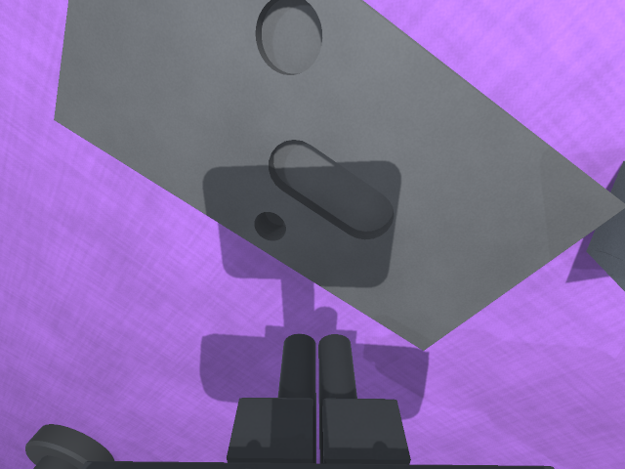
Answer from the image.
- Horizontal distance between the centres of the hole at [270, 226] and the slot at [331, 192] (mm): 32 millimeters
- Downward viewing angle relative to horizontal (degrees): 58 degrees
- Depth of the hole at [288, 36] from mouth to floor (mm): 6 millimeters
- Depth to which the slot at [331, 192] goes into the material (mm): 7 millimeters
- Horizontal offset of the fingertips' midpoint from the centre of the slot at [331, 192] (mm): 53 millimeters
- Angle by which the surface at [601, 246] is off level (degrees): 90 degrees
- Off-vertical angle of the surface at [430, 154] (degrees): 90 degrees
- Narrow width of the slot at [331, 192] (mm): 23 millimeters
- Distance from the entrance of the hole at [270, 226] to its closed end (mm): 15 millimeters
